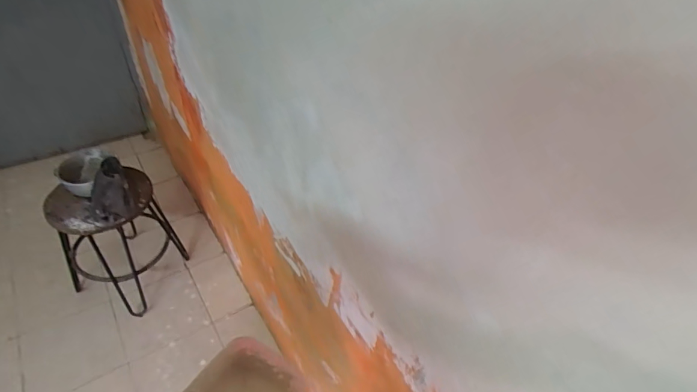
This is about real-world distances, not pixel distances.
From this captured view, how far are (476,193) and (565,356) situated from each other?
153 millimetres

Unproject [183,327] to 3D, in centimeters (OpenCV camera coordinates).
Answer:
(-60.7, 48.6, 148.5)

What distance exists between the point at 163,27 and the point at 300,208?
30.47 inches

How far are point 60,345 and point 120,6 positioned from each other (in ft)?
4.38

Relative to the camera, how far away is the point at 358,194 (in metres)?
0.54

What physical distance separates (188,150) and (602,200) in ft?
5.75

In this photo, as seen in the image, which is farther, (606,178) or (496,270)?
(496,270)

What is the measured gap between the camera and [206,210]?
172.4cm

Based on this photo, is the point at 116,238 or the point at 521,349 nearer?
the point at 521,349

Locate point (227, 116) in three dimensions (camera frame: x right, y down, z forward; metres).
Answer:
(-0.273, -0.178, 0.909)

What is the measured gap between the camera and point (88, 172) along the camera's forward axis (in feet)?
4.59

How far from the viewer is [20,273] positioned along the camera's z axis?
5.247 feet

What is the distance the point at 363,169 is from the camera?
495 mm

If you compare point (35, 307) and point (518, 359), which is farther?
point (35, 307)

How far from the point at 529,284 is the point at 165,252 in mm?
1515

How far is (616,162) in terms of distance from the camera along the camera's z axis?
9.60 inches

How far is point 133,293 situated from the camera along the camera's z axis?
148.4 cm

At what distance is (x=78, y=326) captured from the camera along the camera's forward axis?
4.850ft

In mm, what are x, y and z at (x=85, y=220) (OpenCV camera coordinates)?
(-806, 75, 1236)

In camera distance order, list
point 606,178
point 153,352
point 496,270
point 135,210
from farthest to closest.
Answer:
point 153,352, point 135,210, point 496,270, point 606,178

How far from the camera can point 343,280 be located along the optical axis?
0.70 metres

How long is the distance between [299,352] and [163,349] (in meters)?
0.57

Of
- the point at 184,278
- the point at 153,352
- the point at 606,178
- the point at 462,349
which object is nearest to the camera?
the point at 606,178
